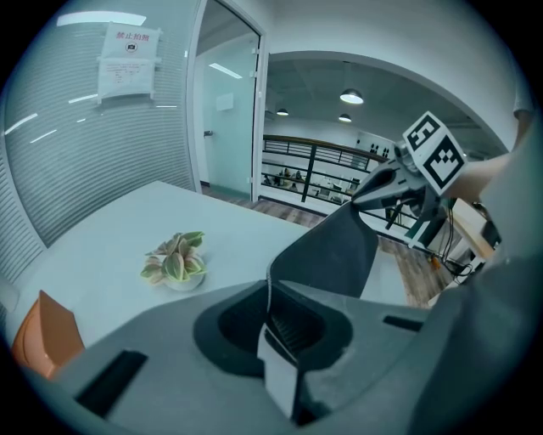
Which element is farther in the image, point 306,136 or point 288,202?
point 306,136

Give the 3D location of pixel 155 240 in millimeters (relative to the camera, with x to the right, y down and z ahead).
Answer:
(-250, 52, 225)

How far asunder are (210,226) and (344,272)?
279mm

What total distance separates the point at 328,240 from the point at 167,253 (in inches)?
8.27

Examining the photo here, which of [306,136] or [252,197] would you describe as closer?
[252,197]

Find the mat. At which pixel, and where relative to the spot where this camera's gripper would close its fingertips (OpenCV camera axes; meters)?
(335, 251), offset (0.085, -0.005, 0.054)

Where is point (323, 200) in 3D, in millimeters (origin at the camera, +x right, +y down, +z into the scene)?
(860, -276, 1928)

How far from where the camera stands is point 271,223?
0.309 metres

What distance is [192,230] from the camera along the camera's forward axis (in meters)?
0.265

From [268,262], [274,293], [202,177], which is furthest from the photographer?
[202,177]

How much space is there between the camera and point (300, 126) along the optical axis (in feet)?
14.622

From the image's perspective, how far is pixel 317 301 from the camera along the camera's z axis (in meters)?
0.069

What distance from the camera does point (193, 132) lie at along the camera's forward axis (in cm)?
74.4

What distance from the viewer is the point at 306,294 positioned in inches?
3.12

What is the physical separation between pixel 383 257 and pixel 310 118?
573.4cm

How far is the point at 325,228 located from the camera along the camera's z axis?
169mm

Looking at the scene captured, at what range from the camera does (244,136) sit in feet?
4.847

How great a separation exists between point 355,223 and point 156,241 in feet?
1.301
